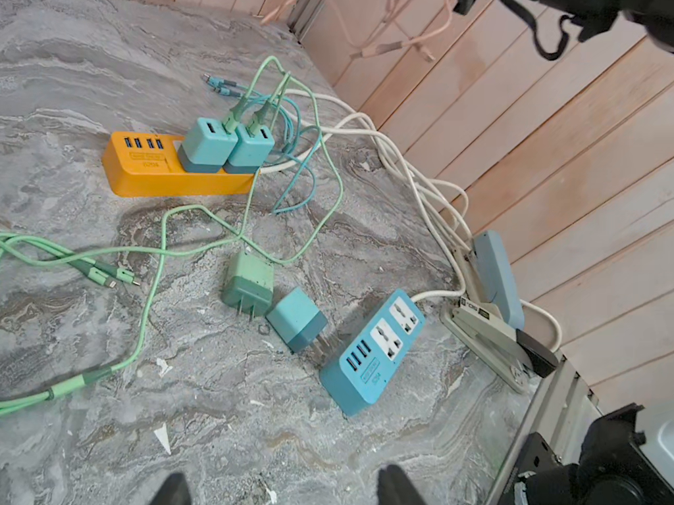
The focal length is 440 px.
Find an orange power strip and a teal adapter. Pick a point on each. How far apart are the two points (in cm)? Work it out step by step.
Orange power strip: pixel (140, 158), depth: about 39.7 cm
Teal adapter: pixel (293, 317), depth: about 40.1 cm
Difference across the image: about 19.2 cm
Depth difference = 40.1 - 39.7 = 0.4 cm
Total distance = sqrt(difference across the image^2 + depth difference^2) = sqrt(19.2^2 + 0.4^2) = 19.2 cm
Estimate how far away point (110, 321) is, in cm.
33.4
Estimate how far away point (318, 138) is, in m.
0.611
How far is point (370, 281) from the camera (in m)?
0.532
